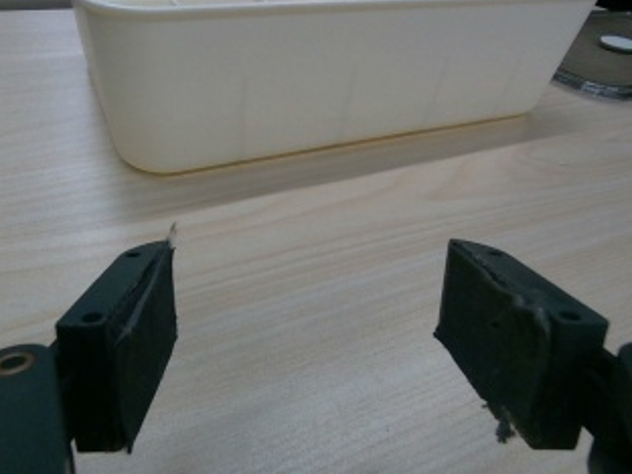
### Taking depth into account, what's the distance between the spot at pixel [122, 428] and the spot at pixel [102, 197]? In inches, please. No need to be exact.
About 6 in.

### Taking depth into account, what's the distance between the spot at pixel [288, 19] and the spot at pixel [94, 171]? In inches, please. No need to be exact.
About 4 in.

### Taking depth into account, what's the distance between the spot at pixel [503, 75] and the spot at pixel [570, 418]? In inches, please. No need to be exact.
About 9 in.

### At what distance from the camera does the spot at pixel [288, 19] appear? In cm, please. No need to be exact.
About 18 cm.

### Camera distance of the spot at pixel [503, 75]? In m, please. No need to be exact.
About 0.26 m.

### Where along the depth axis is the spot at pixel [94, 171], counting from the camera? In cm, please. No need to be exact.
About 20 cm.

